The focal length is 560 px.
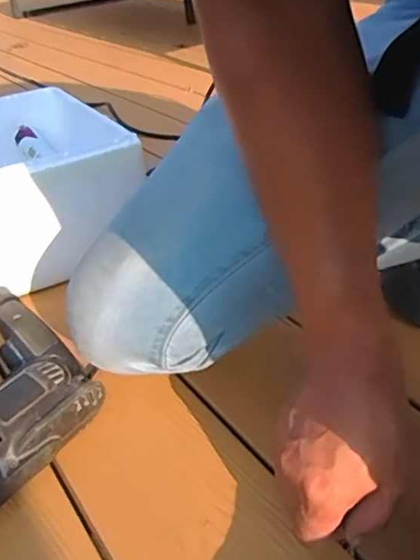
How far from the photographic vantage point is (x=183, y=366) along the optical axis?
0.485 meters

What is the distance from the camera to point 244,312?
1.524 feet

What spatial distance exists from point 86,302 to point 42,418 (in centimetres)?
10.2

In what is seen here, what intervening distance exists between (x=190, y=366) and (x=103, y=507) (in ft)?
0.430

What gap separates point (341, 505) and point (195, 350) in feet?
0.509

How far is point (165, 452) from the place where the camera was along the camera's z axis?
50.5 centimetres

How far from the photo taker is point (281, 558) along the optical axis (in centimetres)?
43.1

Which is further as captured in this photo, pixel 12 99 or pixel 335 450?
pixel 12 99

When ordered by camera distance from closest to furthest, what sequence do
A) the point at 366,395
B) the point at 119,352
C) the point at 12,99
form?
1. the point at 366,395
2. the point at 119,352
3. the point at 12,99

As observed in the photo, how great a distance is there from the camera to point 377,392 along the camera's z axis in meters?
0.370

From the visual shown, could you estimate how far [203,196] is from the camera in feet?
1.429

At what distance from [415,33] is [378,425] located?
249mm

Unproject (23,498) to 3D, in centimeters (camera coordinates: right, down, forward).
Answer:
(-15.0, 17.3, 45.4)

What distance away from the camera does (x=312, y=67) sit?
324 millimetres

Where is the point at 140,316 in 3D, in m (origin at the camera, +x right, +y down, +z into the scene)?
(-0.056, 0.028, 0.447)

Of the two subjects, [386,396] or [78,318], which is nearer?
[386,396]

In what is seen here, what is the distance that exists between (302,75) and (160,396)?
338mm

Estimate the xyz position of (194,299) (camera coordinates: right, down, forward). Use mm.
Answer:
(-13, 14, 437)

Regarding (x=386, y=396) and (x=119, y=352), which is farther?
(x=119, y=352)

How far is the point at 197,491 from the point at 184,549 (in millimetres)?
48

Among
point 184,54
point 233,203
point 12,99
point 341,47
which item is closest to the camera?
point 341,47

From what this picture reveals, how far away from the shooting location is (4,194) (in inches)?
24.31

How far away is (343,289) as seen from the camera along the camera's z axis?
361 millimetres
